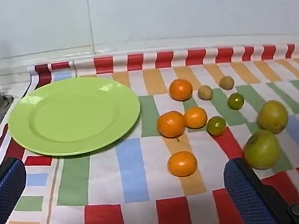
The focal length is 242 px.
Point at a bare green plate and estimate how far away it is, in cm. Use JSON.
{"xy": [74, 116], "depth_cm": 39.6}
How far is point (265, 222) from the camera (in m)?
0.07
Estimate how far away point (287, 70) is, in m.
0.49
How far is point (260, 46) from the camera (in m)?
0.53
